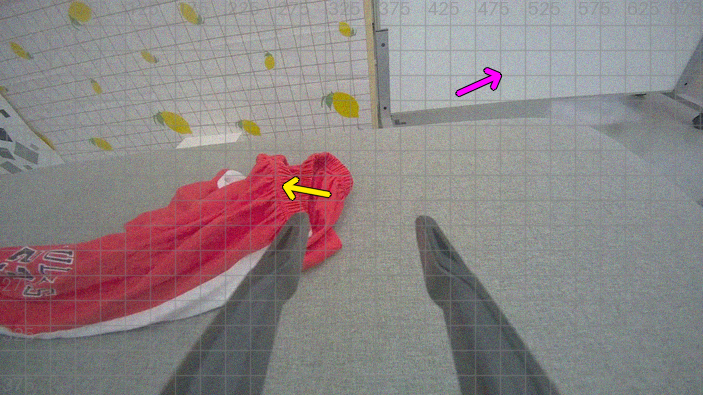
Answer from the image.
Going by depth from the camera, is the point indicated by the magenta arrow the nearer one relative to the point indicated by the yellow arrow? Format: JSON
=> {"answer": false}
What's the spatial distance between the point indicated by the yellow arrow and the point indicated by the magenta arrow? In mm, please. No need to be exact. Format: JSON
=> {"answer_mm": 1026}
